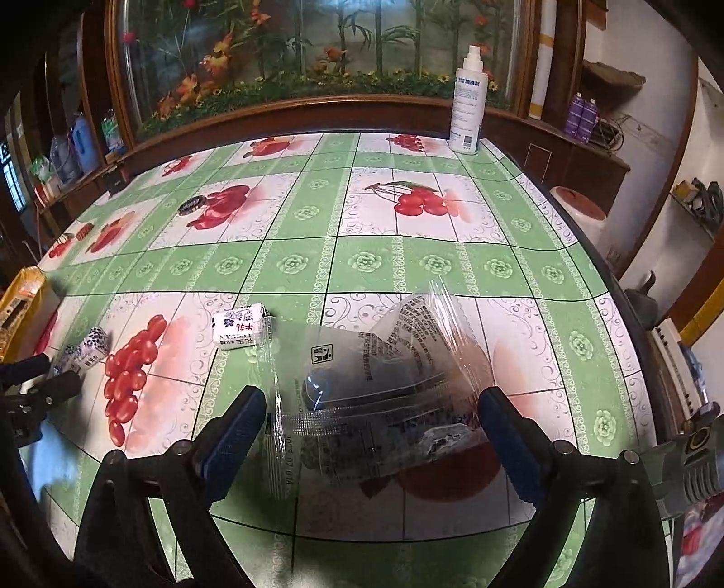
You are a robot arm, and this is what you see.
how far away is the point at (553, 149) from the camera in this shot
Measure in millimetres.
825 mm

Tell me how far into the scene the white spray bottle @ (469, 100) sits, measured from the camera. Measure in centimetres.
28 cm

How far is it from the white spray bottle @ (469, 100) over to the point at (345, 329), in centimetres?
36 cm

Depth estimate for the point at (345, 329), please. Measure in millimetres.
155 mm

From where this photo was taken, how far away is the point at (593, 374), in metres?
0.13 m

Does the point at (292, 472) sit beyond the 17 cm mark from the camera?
no

